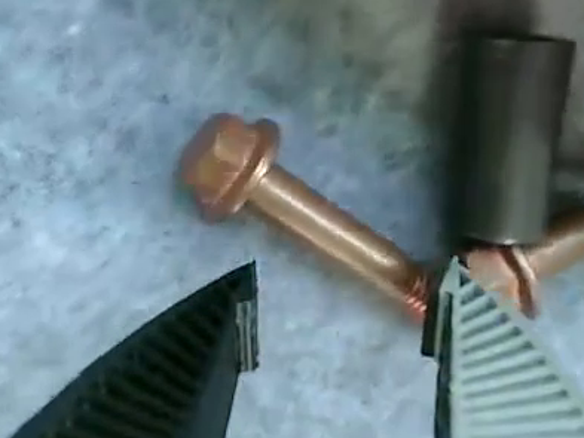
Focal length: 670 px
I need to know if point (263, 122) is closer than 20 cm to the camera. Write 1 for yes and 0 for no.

1

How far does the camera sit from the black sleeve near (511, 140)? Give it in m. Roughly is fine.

0.11 m

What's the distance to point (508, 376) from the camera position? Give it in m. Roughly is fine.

0.09 m

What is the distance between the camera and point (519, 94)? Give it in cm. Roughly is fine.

11 cm

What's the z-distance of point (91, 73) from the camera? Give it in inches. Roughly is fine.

4 in

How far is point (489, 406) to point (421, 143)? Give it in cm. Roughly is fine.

5 cm

